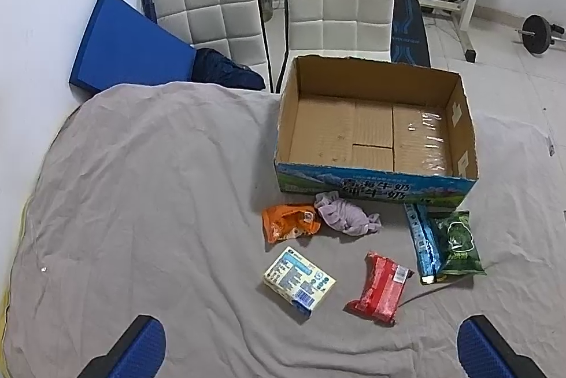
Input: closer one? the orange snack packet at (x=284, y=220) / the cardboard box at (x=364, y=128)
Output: The orange snack packet
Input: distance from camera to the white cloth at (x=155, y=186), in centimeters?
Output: ~64.2 cm
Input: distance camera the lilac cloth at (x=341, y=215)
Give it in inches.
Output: ~22.9 in
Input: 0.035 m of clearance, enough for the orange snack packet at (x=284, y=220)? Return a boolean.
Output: False
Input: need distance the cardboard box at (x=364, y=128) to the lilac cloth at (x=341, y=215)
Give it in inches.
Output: ~8.6 in
